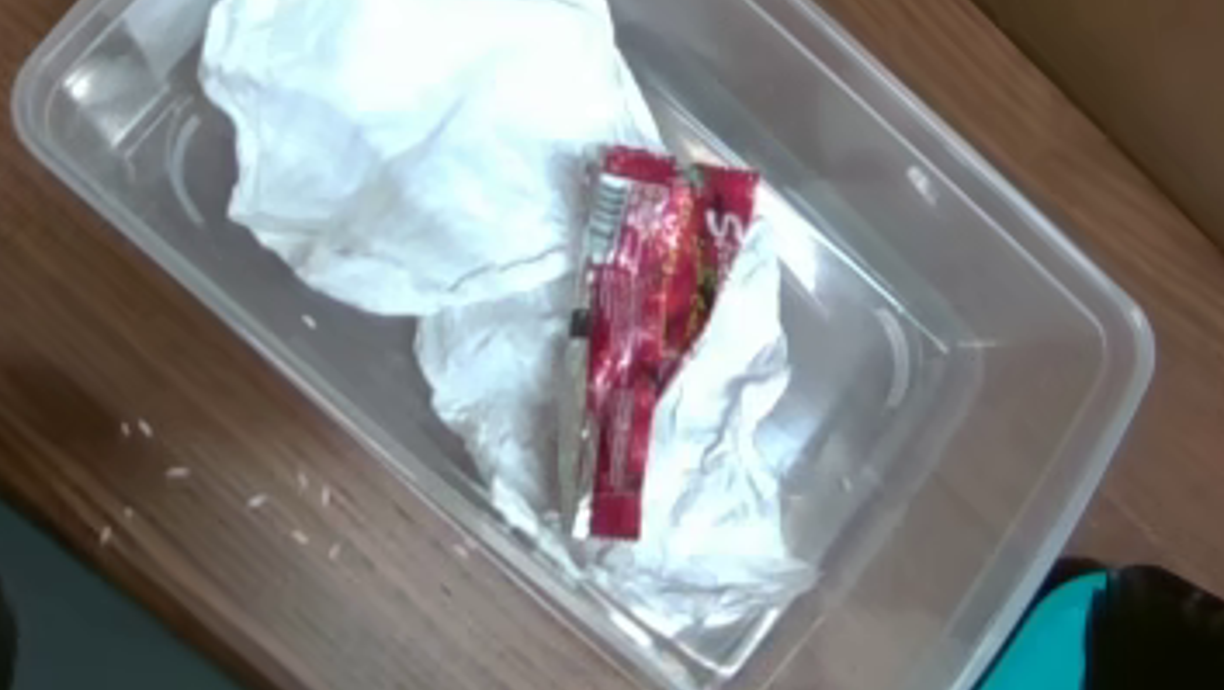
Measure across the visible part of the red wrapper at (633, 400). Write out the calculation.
Actual size ≈ 13.1 cm
Endpoints: (608, 534), (680, 163)
Size in pixels = √((680 - 608)² + (534 - 163)²) = 378 px
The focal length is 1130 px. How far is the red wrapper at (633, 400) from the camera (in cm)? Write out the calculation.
Depth = focal length × actual size / size in pixels = 1130 × 13.1 / 378 = 39.2 cm
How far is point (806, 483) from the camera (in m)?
0.431
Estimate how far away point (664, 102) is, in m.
0.436
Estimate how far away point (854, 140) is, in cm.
39.1
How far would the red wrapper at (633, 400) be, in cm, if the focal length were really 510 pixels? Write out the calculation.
Depth = focal length × actual size / size in pixels = 510 × 13.1 / 378 = 17.7 cm
